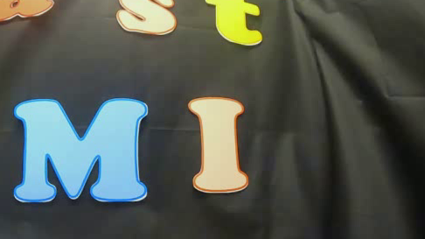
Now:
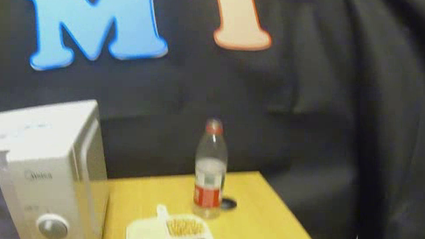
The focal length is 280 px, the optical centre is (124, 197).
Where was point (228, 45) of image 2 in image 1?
[206, 189]
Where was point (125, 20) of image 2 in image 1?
[109, 159]
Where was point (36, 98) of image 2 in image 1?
[17, 233]
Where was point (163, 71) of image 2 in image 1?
[140, 215]
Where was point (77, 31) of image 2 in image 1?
[61, 167]
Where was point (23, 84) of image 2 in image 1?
[5, 214]
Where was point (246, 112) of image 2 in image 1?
out of view
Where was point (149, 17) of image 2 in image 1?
[133, 156]
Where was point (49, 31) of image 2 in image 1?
[35, 162]
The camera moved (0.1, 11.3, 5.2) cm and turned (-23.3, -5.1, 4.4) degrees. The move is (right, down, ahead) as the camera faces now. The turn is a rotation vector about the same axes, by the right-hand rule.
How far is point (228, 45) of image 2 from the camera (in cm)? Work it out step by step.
Same point in image 1: (206, 189)
Lens distortion: too large to triangulate
Depth ≈ 57.2 cm
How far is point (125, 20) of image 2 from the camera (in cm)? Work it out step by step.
Same point in image 1: (109, 159)
Lens distortion: too large to triangulate
Depth ≈ 55.2 cm
